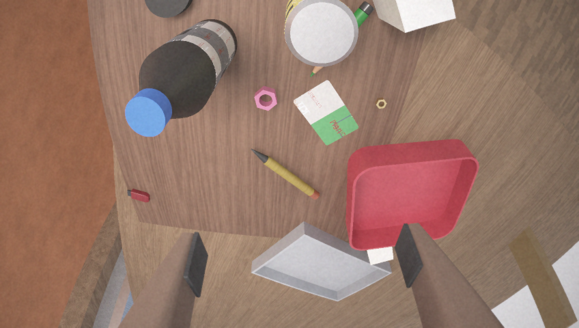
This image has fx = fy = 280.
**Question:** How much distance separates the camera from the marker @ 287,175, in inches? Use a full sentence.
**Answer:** Seen from the camera, the marker @ 287,175 lies at a depth of 16.4 inches.

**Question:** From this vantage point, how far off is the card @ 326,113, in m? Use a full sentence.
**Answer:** The depth of the card @ 326,113 is 0.366 meters.

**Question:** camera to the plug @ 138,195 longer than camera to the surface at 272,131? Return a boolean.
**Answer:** True

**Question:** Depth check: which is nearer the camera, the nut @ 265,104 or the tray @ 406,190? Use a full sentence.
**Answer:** In the depth comparison of the nut @ 265,104 and the tray @ 406,190, the closer one is the nut.

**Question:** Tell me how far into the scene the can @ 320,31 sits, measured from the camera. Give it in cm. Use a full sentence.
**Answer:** Looking through the camera, the can @ 320,31 is about 17.8 centimeters away.

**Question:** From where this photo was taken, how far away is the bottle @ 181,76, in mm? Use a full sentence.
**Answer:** The estimated depth of the bottle @ 181,76 from the camera is 183 millimeters.

